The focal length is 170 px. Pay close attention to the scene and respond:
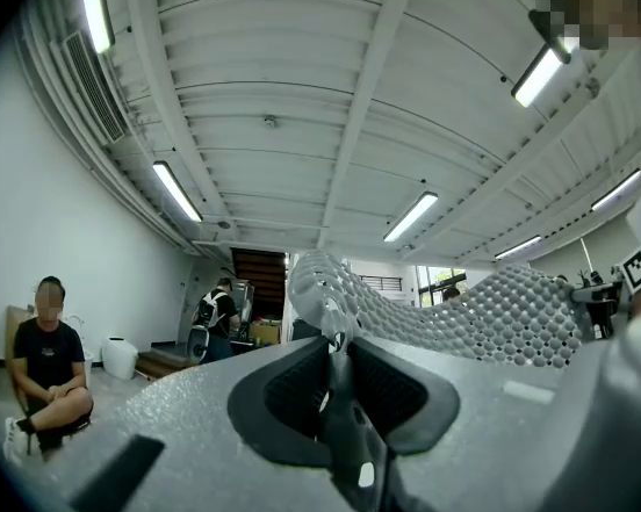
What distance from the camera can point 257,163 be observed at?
1.852 m

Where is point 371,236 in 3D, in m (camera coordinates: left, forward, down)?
(-0.977, 3.284, -0.385)

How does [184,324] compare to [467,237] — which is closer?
[467,237]

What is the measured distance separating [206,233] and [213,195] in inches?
54.92

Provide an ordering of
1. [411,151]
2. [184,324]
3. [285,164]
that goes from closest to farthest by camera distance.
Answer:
[411,151], [285,164], [184,324]

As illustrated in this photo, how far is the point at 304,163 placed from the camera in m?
1.825

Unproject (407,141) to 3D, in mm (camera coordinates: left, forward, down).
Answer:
(-825, 1392, -1132)

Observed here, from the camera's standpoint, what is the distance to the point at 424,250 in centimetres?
371.1

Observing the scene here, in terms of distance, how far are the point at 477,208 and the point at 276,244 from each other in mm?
3473

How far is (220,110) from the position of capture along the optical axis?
1.233m

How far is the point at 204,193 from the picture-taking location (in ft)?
7.010

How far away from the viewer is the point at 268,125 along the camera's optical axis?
4.626 feet

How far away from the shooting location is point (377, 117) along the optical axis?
1235 mm

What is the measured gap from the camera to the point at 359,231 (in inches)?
123.50

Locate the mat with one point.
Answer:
(479,314)

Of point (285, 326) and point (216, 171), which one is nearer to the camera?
point (216, 171)

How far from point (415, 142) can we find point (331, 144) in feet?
2.760

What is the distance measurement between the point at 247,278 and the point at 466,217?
4652mm
